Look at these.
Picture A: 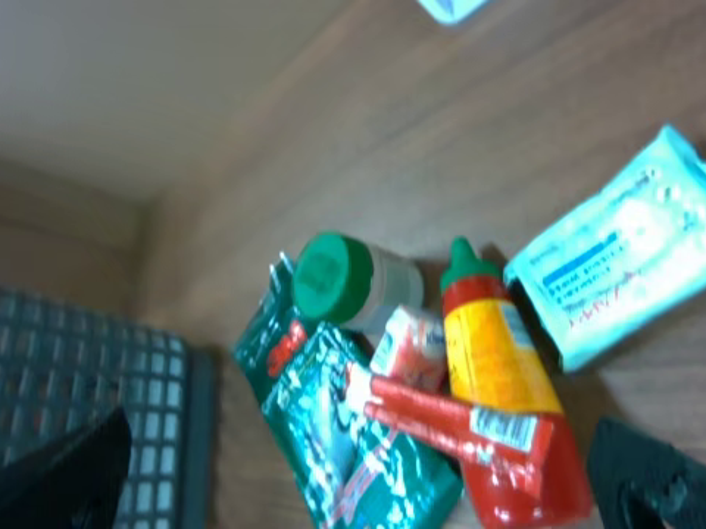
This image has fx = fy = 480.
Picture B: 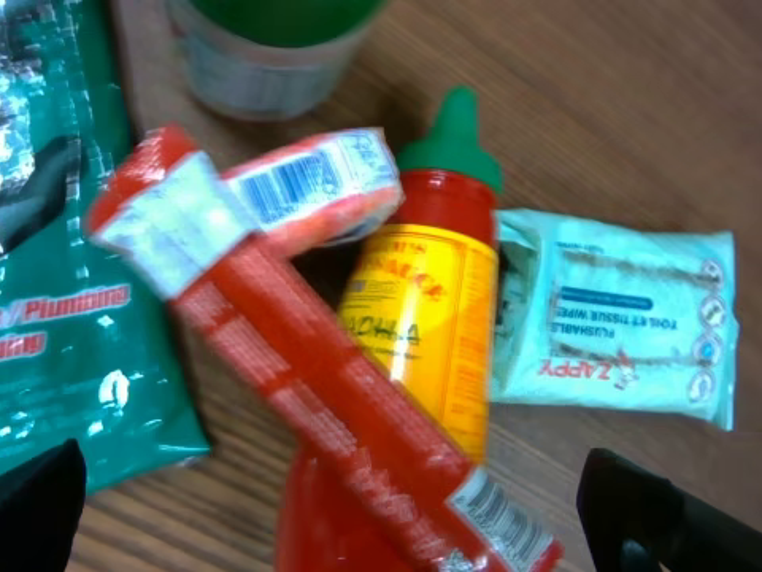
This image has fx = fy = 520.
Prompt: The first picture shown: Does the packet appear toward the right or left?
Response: right

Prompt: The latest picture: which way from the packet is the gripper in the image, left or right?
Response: left

